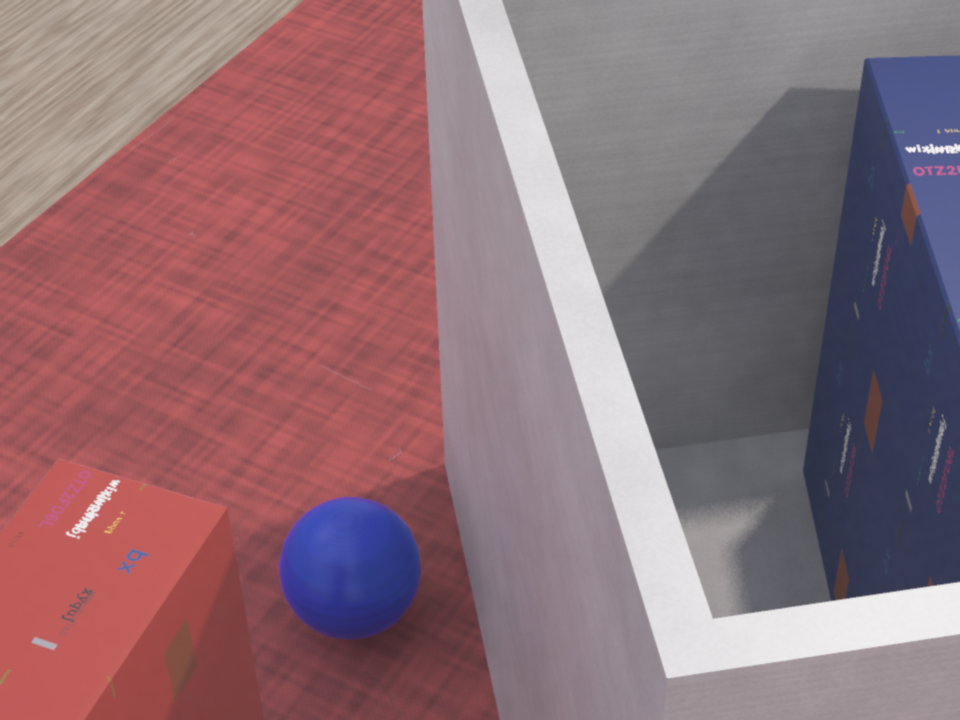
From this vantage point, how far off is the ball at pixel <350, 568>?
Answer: Roughly 51.2cm.
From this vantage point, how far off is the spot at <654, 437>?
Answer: Roughly 58.9cm.
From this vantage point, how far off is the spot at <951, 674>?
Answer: Roughly 26.8cm.
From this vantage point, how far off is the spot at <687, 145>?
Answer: Roughly 50.9cm.
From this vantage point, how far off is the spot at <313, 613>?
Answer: Roughly 51.8cm.
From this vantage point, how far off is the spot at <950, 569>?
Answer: Roughly 40.3cm.
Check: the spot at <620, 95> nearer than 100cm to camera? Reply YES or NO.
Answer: YES.
